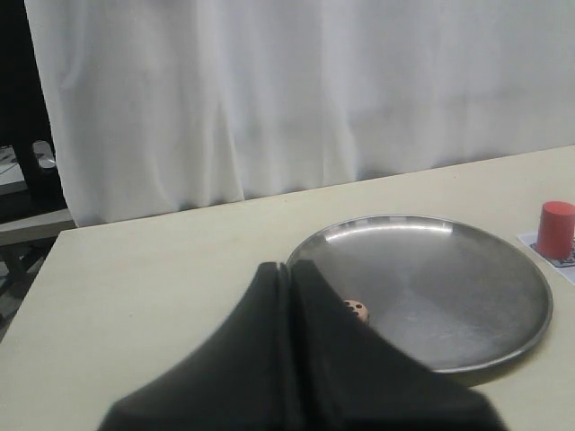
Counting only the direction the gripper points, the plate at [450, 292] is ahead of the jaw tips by 0.274 meters.
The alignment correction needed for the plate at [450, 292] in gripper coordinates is 0.160 meters right and 0.170 meters down.
